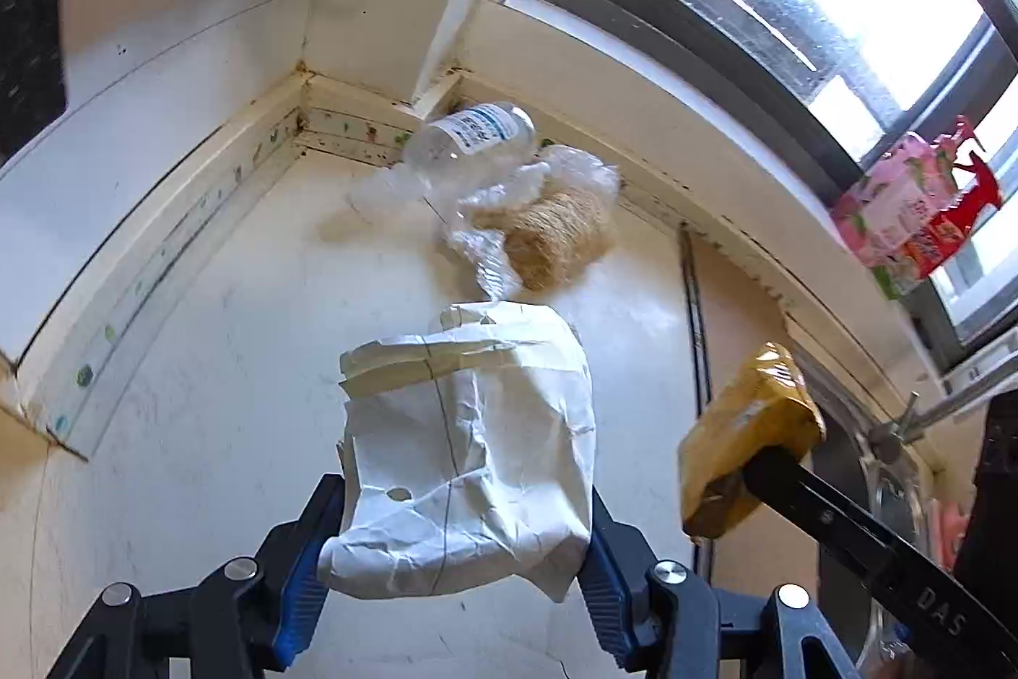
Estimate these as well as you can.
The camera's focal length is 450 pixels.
Give me the width of the crumpled white paper bag at [473, 454], please. Answer in centimetres. Around 5.3cm, I'd say.
Estimate the distance between the camera and the tan loofah at [557, 234]. Answer in centimetres. 23.0cm from the camera.
Can you measure the crumpled white paper bag at [473, 454] to the tan loofah at [557, 234]? Answer in centimetres. ~17.7cm
